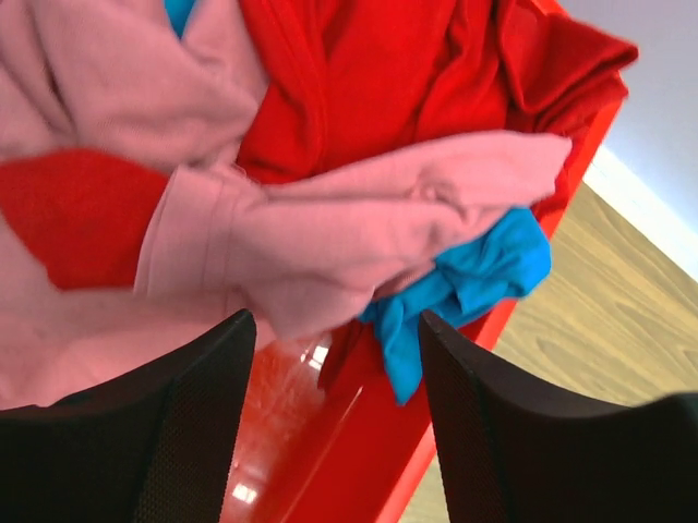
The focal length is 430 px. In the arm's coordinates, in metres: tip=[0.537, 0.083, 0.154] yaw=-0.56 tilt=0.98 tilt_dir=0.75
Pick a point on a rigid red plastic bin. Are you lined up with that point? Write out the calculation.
Rigid red plastic bin: at (333, 452)
Spot straight below the gripper: (313, 316)
Gap right in the picture ≈ 0.038 m
Gap up in the picture ≈ -0.093 m
Picture right, in the arm's axes = (cos(yaw), sin(yaw)) = (cos(-0.56), sin(-0.56)) = (0.847, -0.531)
Picture up, in the arm's axes = (-sin(yaw), cos(yaw)) = (0.531, 0.847)
Move = gap right × picture right + gap up × picture up = 0.038 × (0.847, -0.531) + (-0.093) × (0.531, 0.847) = (-0.017, -0.099) m
Goal = tip + move = (0.537, 0.083) + (-0.017, -0.099) = (0.520, -0.016) m
Length of the move = √((-0.017)² + (-0.099)²) = 0.100 m
Lined up (within 0.02 m)? 0.100 ≥ 0.02, so no
